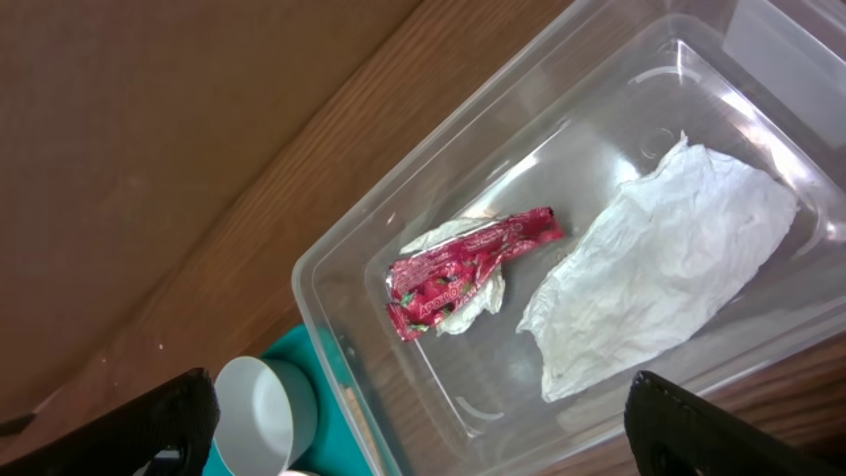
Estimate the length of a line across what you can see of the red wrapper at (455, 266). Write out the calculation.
Actual span ~ 13.3 cm
Opposite edges: (388, 311), (543, 208)
Span in pixels = sqrt((543 - 388)**2 + (311 - 208)**2) = 186 px
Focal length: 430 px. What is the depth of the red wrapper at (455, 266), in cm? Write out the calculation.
Depth = focal length * actual span / span in pixels = 430 * 13.3 / 186 = 30.7 cm
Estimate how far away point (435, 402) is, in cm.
36.1
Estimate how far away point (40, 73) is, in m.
0.29
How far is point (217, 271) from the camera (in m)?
0.53
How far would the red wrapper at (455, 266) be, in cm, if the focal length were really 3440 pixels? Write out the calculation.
Depth = focal length * actual span / span in pixels = 3440 * 13.3 / 186 = 246.0 cm
